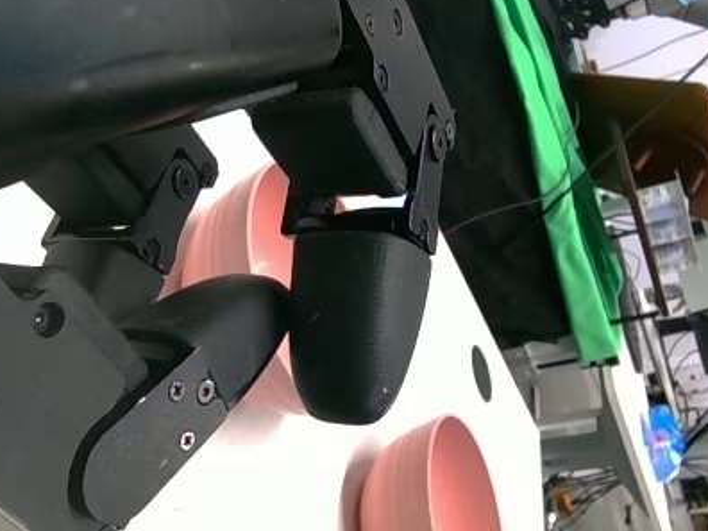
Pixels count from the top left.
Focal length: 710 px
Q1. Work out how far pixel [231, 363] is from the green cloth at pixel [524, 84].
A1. approx. 0.911 m

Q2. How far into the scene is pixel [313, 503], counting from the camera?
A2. approx. 0.370 m

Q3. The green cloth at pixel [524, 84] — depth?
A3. approx. 0.953 m

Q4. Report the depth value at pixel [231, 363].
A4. approx. 0.118 m

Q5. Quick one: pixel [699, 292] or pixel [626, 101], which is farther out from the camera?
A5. pixel [699, 292]

